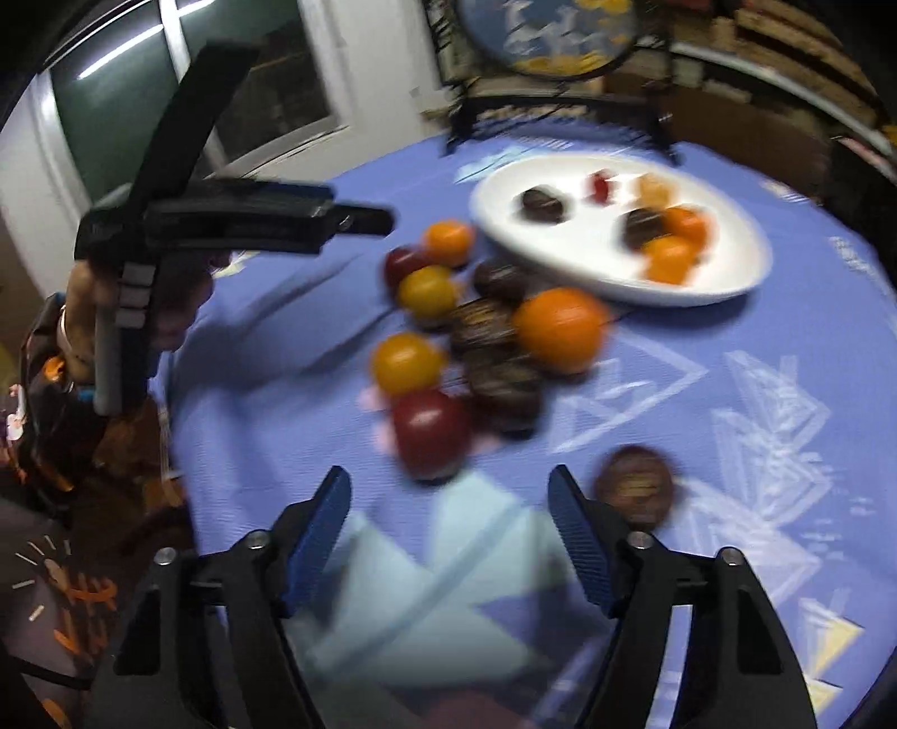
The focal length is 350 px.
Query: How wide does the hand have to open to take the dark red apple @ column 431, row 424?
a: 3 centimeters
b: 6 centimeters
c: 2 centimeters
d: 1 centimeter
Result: a: 3 centimeters
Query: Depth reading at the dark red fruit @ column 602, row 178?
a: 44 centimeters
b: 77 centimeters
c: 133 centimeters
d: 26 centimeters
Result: d: 26 centimeters
